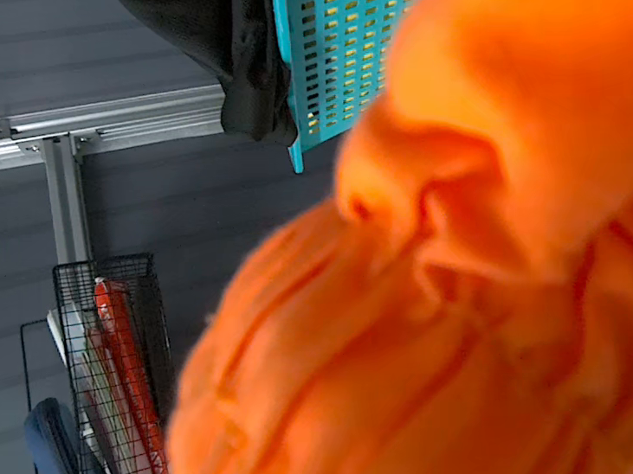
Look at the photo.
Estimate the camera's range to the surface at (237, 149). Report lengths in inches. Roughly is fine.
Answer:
34 inches
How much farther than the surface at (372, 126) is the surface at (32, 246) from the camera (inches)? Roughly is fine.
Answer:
30 inches
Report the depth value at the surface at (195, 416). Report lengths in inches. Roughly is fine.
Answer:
3 inches
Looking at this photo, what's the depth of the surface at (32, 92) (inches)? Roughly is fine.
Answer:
32 inches
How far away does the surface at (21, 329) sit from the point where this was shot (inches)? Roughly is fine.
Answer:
31 inches
